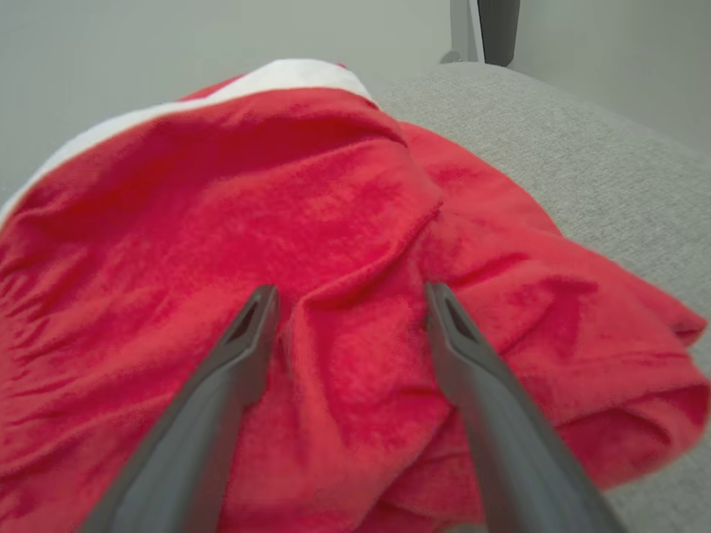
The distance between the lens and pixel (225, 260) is 12.3 cm.
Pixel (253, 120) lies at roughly 12.5 cm from the camera.
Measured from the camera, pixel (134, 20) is 38.5 cm away.
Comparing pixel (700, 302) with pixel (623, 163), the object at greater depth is pixel (623, 163).
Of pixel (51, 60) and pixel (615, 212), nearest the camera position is pixel (615, 212).
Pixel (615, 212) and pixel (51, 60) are 54.8 cm apart.
